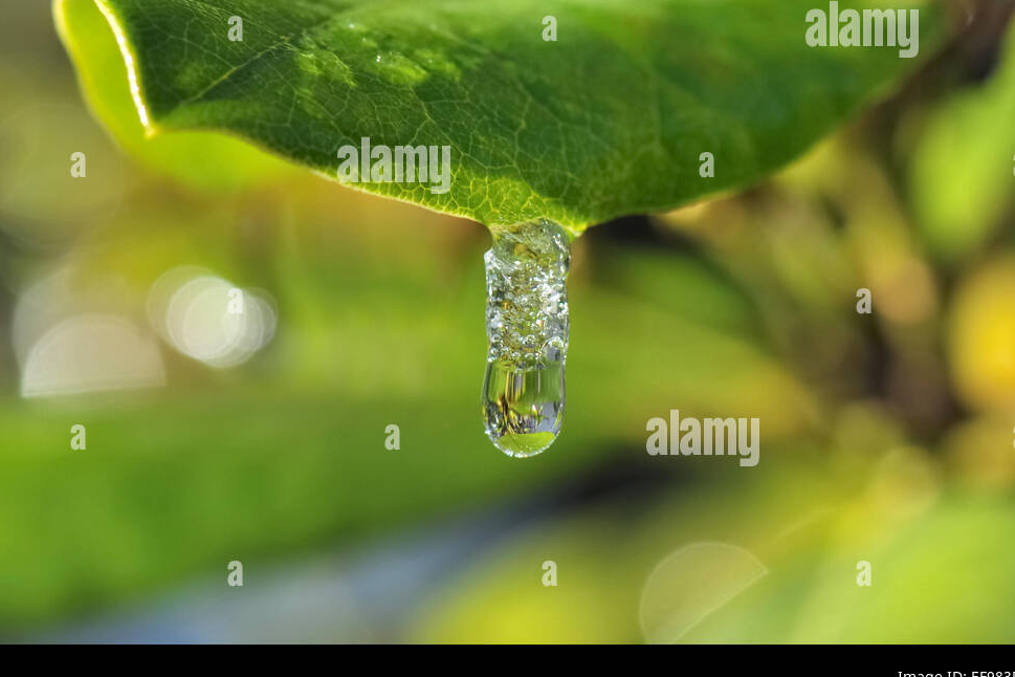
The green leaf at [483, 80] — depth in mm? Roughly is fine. 133 millimetres
